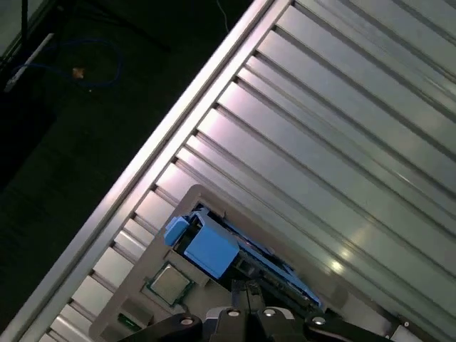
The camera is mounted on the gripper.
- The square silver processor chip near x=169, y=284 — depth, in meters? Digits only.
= 0.297
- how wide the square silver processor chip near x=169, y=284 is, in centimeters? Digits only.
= 3.4
